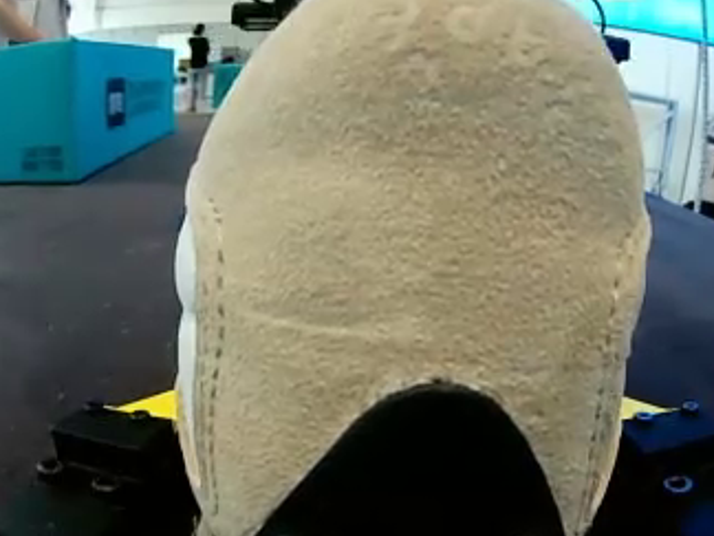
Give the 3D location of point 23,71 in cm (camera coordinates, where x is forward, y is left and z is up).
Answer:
(33.5, 32.9, 17.3)

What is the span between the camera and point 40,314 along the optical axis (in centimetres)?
18.5

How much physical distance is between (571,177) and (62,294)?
0.776ft

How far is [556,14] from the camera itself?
0.161 feet

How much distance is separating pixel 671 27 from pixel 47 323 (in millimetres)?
2053

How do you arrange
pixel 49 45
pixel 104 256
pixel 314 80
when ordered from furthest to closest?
pixel 49 45
pixel 104 256
pixel 314 80

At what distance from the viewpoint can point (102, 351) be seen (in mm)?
169

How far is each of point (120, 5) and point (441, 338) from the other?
7140mm

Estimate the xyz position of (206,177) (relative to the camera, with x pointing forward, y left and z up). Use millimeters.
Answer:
(60, 21, 12)

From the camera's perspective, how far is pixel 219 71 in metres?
1.511

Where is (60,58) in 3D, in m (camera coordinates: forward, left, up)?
(0.337, 0.281, 0.181)

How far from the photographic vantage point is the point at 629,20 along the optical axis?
4.770 ft

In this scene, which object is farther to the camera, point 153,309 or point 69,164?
point 69,164

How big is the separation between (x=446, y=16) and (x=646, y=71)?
3629mm

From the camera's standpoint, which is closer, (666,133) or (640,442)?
(640,442)

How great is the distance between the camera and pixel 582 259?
5.4 centimetres

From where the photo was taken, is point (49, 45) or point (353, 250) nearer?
point (353, 250)

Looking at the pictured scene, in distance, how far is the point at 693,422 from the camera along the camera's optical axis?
0.067 m

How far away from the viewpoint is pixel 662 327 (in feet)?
0.661

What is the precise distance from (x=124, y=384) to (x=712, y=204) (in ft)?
9.099

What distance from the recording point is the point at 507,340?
54mm

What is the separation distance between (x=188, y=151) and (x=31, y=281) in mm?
387

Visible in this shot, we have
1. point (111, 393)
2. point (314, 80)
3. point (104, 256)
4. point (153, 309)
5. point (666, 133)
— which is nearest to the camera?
point (314, 80)
